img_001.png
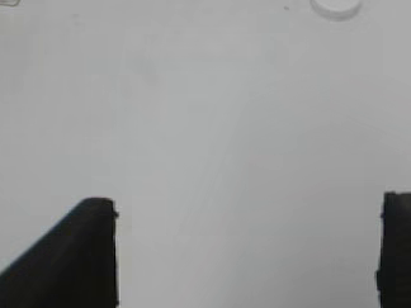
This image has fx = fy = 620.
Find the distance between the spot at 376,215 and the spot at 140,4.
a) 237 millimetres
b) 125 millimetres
a

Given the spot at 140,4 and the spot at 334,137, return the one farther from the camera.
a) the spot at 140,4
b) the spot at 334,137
a

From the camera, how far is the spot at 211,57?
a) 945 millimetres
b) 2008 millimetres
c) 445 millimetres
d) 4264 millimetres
c

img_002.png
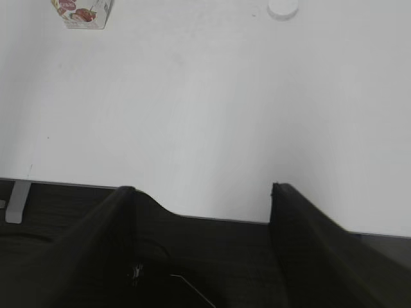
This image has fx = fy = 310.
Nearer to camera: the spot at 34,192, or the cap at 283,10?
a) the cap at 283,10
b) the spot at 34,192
a

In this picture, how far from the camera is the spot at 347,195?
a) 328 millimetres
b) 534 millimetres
a

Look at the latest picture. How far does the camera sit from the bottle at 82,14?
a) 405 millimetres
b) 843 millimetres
a

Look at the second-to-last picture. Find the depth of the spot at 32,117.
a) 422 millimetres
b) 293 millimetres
a

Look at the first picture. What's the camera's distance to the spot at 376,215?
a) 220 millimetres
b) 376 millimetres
b

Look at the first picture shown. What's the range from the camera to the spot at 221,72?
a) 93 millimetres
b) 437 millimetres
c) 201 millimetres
b

